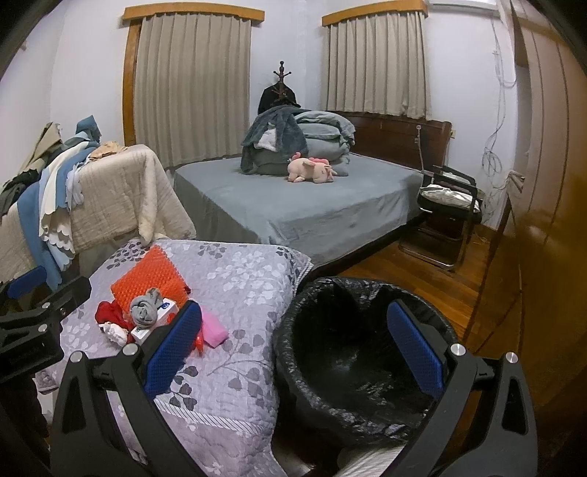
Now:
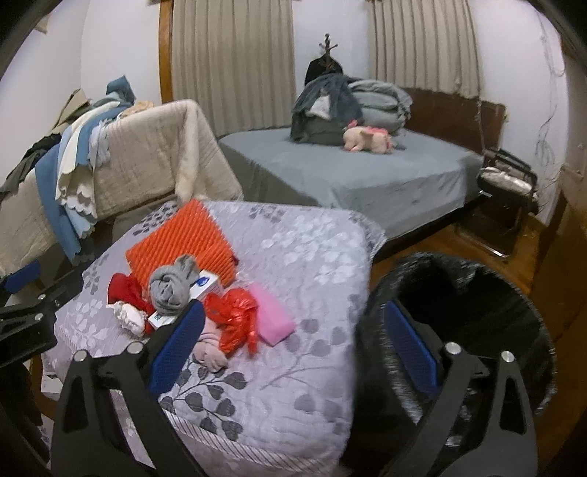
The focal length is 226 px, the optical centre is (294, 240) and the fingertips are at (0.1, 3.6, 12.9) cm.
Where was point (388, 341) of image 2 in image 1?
[289, 344]
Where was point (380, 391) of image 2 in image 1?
[283, 376]
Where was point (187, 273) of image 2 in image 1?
[155, 300]
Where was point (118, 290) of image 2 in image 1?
[105, 313]
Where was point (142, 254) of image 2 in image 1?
[122, 287]
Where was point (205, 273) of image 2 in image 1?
[166, 300]
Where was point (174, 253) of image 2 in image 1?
[144, 286]
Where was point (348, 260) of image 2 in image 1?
[270, 286]
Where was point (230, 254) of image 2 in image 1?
[184, 285]
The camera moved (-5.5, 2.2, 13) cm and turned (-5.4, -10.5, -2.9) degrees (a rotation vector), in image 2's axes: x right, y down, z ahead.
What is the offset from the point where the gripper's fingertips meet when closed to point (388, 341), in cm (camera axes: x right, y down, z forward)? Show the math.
Same point in image 1: (289, 344)
Lens distortion: too large to triangulate
Depth ~ 20.4 cm
Right of the camera ~ 9.8 cm
Down from the camera ~ 10.6 cm
From the fingertips = (right, down, depth) - fingertips = (9.8, 10.6, 20.4) - (0.1, 3.6, 12.9) = (9.7, 7.0, 7.5) cm
Would the fingertips close on that exact spot? no
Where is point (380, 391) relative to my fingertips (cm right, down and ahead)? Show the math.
Same point in image 1: (283, 376)
Lens distortion: too large to triangulate
Depth ~ 17.1 cm
Right of the camera ~ 8.3 cm
Down from the camera ~ 14.7 cm
From the fingertips = (right, down, depth) - fingertips = (8.3, 14.7, 17.1) - (0.1, 3.6, 12.9) = (8.2, 11.1, 4.2) cm
Would the fingertips close on that exact spot? no
